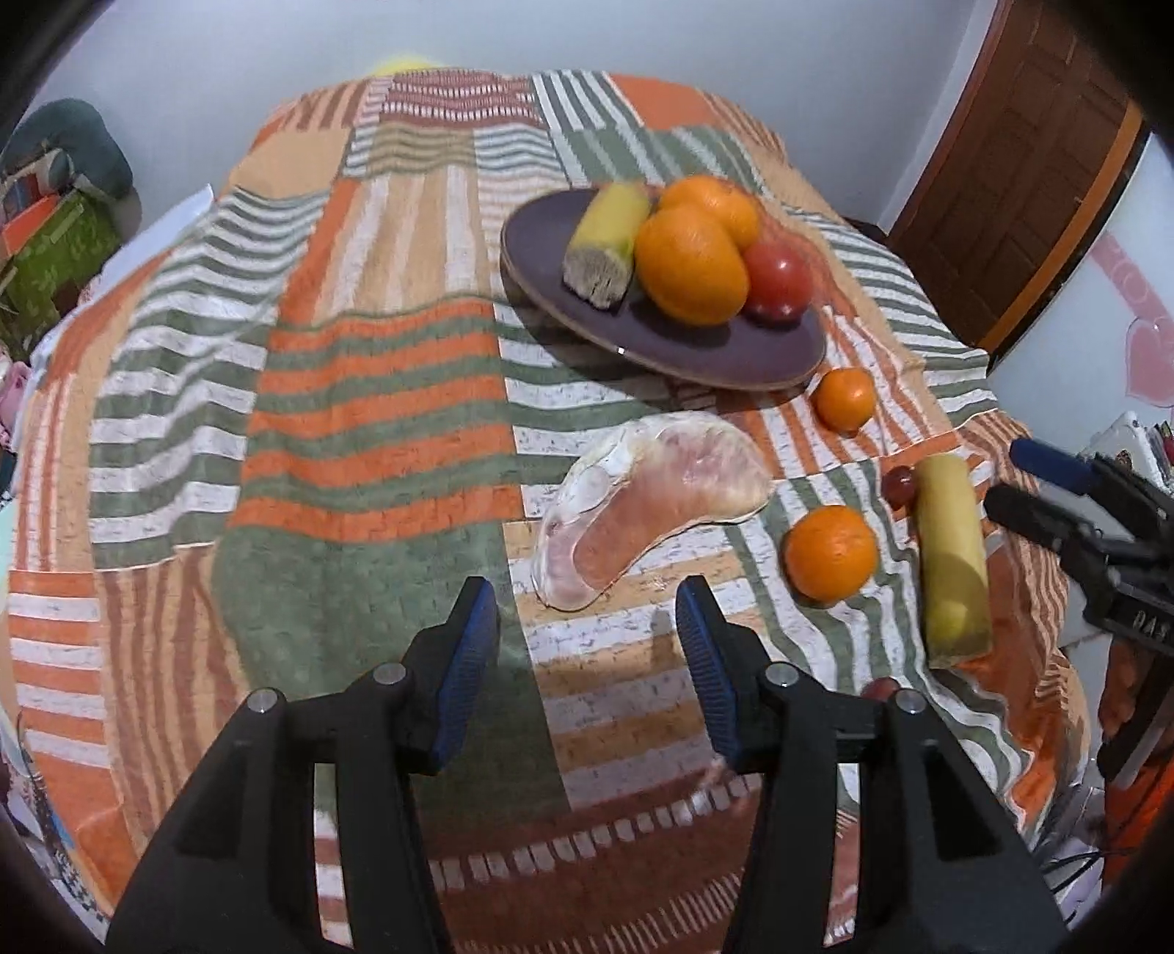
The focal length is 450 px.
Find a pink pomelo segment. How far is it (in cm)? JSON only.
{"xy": [646, 507], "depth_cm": 15.4}
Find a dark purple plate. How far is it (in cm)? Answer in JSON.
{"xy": [705, 353], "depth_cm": 21.3}
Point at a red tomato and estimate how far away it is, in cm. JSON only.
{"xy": [778, 279], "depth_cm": 21.6}
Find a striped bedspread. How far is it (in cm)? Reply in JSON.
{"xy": [331, 368], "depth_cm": 17.4}
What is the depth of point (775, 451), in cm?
19.3
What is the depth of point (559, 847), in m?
0.095
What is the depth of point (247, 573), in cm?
11.1
